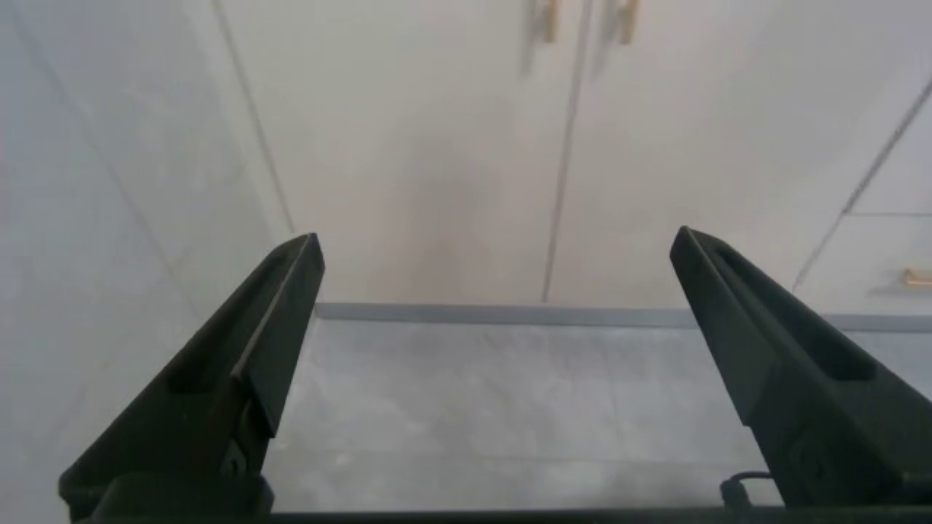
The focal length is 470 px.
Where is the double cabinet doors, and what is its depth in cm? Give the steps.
Position in the image: (437, 131)
Edge pixels: (271, 154), (875, 154)
Span in pixels = 875 - 271 = 604 px
True span: about 82.0 cm
Depth = focal length * true span / span in pixels = 470 * 82.0 / 604 = 63.8 cm
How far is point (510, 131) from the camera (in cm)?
61.3
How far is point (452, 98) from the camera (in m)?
0.586
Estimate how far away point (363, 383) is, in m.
0.862
